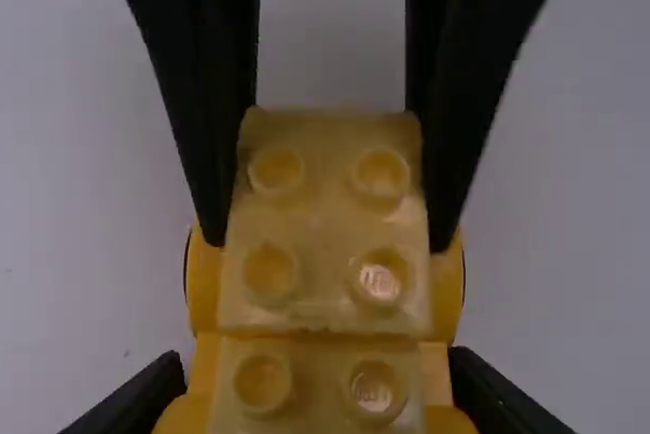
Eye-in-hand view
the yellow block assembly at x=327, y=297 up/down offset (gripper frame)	3.3cm up
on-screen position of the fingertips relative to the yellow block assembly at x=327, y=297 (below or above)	below
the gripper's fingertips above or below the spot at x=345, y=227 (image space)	below
